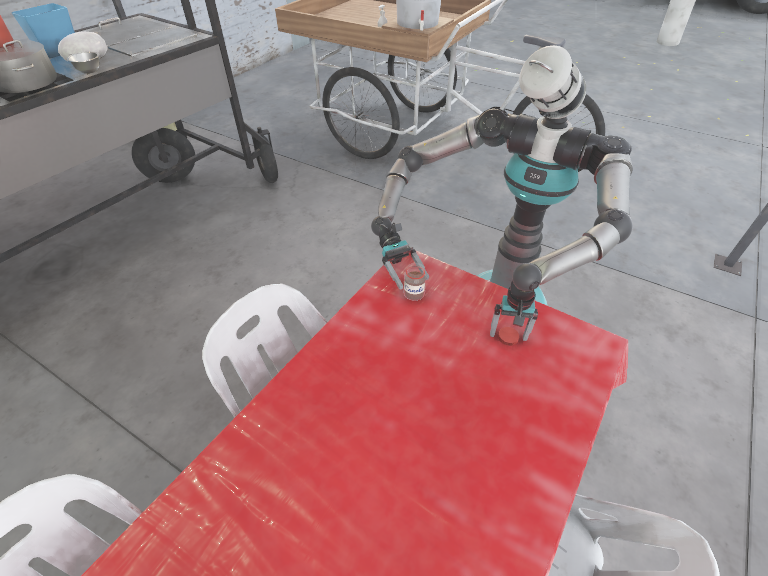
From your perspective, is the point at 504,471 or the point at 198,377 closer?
the point at 504,471

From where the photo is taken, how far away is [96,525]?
1.62 m

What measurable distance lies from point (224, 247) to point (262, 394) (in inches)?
69.46

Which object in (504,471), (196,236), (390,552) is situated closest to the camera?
(390,552)

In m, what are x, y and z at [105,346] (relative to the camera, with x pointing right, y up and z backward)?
(-1.373, -0.288, -2.187)

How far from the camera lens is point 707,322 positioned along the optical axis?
228.3cm

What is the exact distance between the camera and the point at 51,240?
2.76 m

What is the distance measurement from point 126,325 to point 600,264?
262.7 centimetres

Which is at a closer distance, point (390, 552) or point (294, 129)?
point (390, 552)

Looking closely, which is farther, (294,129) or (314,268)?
(294,129)

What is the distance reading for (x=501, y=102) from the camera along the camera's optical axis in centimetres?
413.4

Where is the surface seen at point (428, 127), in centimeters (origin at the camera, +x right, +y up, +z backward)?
(38.0, 137.1, -379.0)

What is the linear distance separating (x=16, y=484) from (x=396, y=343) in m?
1.65

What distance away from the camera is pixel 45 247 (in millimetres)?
2709

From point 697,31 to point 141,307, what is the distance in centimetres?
697.5

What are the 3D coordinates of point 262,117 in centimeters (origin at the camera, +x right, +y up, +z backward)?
(-107.6, 151.1, -393.1)

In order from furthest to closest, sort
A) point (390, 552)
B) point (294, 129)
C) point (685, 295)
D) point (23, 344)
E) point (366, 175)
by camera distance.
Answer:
point (294, 129) > point (366, 175) > point (685, 295) > point (23, 344) > point (390, 552)

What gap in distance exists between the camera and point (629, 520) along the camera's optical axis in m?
1.07

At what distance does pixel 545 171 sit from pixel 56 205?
3.19 metres

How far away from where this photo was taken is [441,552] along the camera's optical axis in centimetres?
90.0

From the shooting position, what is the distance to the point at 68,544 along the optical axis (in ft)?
3.40

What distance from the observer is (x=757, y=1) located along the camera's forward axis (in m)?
5.96

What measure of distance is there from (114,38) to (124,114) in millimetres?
534
